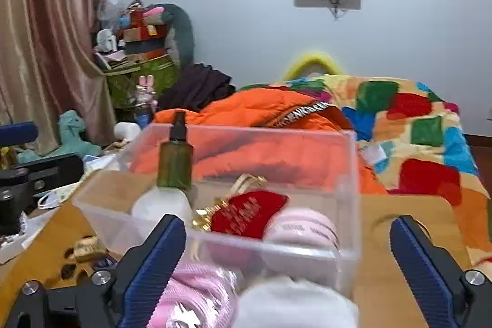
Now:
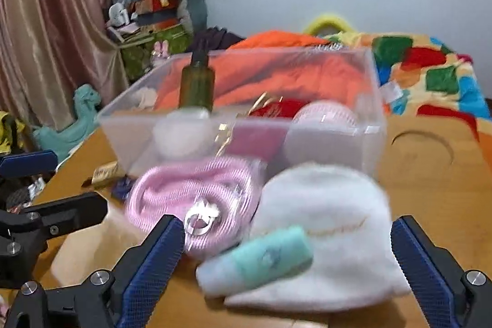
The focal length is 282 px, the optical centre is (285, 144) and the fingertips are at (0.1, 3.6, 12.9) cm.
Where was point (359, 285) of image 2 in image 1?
out of view
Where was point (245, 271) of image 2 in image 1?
out of view
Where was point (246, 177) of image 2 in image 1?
[223, 291]
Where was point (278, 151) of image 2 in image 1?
[254, 257]
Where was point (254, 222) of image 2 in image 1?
out of view
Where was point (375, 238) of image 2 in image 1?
out of view
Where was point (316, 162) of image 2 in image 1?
[291, 277]
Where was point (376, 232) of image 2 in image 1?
out of view
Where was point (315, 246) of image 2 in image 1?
out of view
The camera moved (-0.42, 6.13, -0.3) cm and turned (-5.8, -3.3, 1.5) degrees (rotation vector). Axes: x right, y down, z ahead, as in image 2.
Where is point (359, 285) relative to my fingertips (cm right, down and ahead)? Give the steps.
Same point in image 1: out of view, so can't triangulate
Depth ≈ 13.6 cm
Right of the camera ≈ 4.0 cm
Down from the camera ≈ 7.7 cm
Offset = (right, down, depth) - fingertips = (4.0, 7.7, 13.6) - (0.1, 3.6, 12.9) = (3.9, 4.1, 0.7) cm
Between the fingers? no
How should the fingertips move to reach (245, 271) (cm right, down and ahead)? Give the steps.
Same point in image 1: out of view, so can't triangulate
Depth ≈ 14.8 cm
Right of the camera ≈ -2.3 cm
Down from the camera ≈ 7.2 cm
Offset = (right, down, depth) - fingertips = (-2.3, 7.2, 14.8) - (0.1, 3.6, 12.9) = (-2.4, 3.6, 1.9) cm
Between the fingers? no
